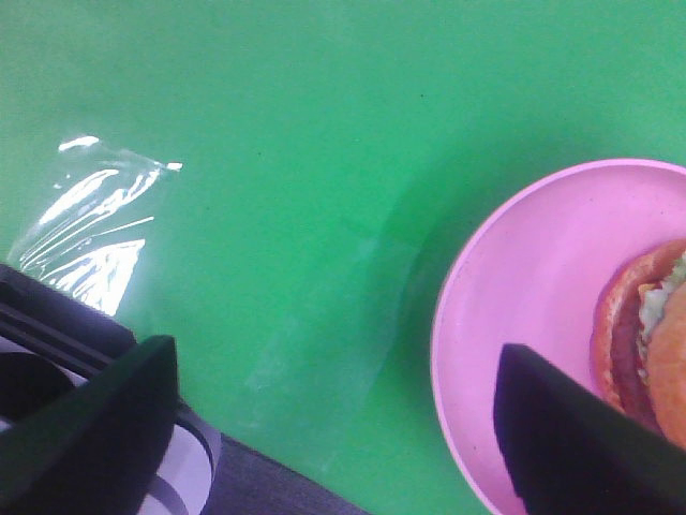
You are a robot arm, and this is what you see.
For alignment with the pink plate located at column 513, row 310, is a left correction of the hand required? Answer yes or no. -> No.
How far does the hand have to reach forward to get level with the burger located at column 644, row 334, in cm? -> The burger located at column 644, row 334: 11.9 centimetres.
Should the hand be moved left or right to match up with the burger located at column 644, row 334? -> Hmm, right.
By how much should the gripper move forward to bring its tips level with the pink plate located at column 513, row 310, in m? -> Roughly 0.146 metres ahead of the tips.
